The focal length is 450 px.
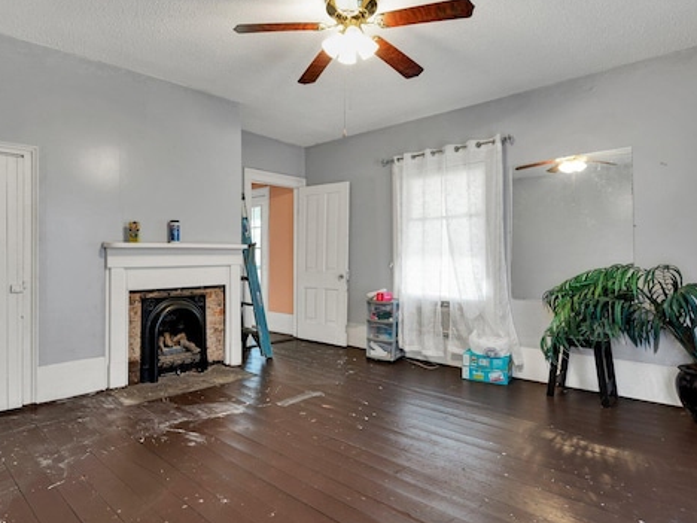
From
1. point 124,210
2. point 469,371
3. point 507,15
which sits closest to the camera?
point 507,15

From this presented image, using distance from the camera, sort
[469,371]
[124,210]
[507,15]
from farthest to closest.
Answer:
[469,371] > [124,210] > [507,15]

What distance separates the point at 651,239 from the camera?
3.95 meters

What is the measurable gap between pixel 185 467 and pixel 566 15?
12.3 ft

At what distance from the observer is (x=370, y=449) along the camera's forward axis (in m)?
2.70

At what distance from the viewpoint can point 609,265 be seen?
4136 millimetres

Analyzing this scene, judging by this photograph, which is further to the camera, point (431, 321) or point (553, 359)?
point (431, 321)

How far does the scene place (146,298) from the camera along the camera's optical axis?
12.8 feet

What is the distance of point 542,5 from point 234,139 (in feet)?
9.65

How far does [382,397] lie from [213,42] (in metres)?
3.13

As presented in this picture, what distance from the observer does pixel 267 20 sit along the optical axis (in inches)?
122

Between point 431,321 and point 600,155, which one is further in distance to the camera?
point 431,321

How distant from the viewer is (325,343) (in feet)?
19.5

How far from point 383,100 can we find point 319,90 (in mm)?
725

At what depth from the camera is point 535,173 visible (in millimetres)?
4561

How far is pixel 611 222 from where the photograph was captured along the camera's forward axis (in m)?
4.18

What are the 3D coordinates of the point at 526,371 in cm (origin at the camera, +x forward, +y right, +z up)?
(452, 170, -108)

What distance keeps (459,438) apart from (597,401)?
1.62 meters

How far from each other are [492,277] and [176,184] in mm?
3236

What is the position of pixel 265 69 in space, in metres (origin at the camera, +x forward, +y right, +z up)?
(3.86, -0.73, 1.67)

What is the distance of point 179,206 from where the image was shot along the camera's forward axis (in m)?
4.18

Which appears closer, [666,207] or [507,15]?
[507,15]

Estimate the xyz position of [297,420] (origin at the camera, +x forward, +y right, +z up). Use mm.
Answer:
(3104, -372, -1133)
